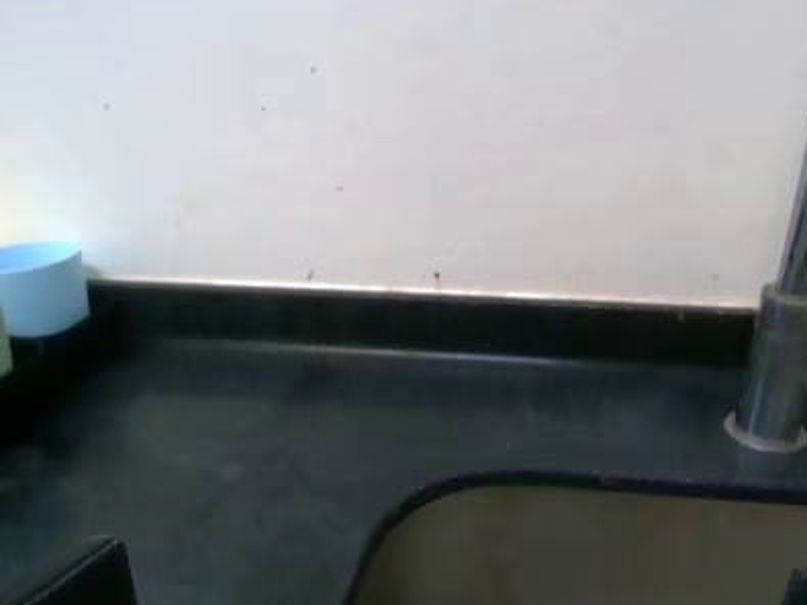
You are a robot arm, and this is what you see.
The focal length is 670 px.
### Determine the left-right offset of the faucet from the fingertips. [meters] Use a full sentence.
For the fingers to line up with the faucet, the hand should shift 0.190 m right.

### tcp to the faucet along the approach axis, how far
[meters] Use a full sentence.
Ignoring sideways offset, the faucet is ahead of the fingertips along the gripper's pointing direction by 0.260 m.

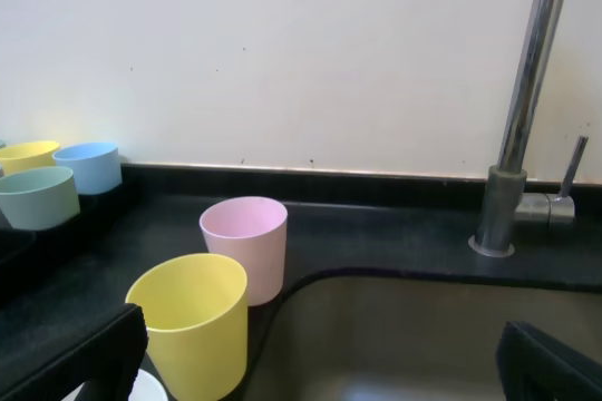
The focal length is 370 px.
### Determine the left-right offset of the shallow black plastic tray seen at (x=15, y=256) from the fingertips. [meters] Use a full sentence.
For the fingers to line up with the shallow black plastic tray seen at (x=15, y=256), the hand should shift 0.297 m left.

### tcp to the faucet along the approach axis, how far
[meters] Use a full sentence.
Ignoring sideways offset, the faucet is ahead of the fingertips along the gripper's pointing direction by 0.260 m.

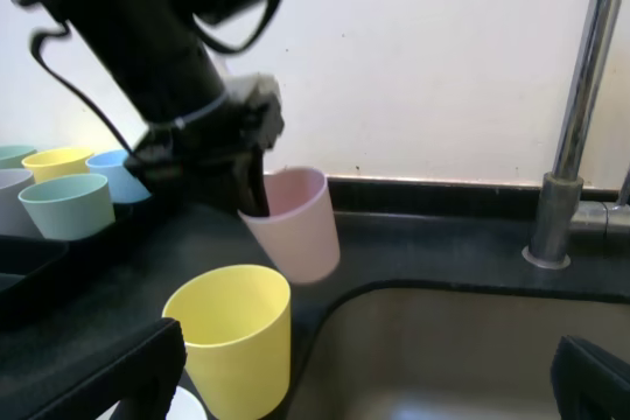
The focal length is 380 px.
### Determine the left-right offset of the shallow black plastic tray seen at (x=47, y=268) from the fingertips. [meters] Use a full sentence.
For the fingers to line up with the shallow black plastic tray, the hand should shift 0.297 m left.

### tcp to the faucet along the approach axis, how far
[meters] Use a full sentence.
Ignoring sideways offset, the faucet is ahead of the fingertips along the gripper's pointing direction by 0.261 m.

